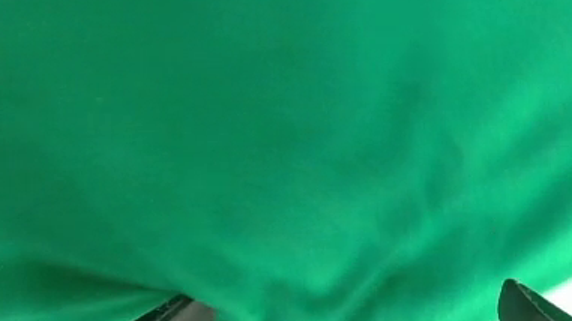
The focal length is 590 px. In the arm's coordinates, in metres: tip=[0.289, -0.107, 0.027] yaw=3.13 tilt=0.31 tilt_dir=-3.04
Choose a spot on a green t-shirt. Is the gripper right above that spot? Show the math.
Green t-shirt: at (313, 96)
Going straight down, the gripper lands at: (342, 264)
Gap right in the picture ≈ -0.004 m
Gap up in the picture ≈ 0.052 m
Picture right, in the arm's axes = (cos(yaw), sin(yaw)) = (cos(3.13), sin(3.13)) = (-1.000, 0.012)
Picture up, in the arm's axes = (-sin(yaw), cos(yaw)) = (-0.012, -1.000)
Move = gap right × picture right + gap up × picture up = -0.004 × (-1.000, 0.012) + 0.052 × (-0.012, -1.000) = (0.003, -0.052) m
Target = tip + move = (0.289, -0.107) + (0.003, -0.052) = (0.292, -0.159) m
Distance to move = √(0.003² + (-0.052)²) = 0.052 m
Lined up (within 0.02 m)? 0.052 ≥ 0.02, so no
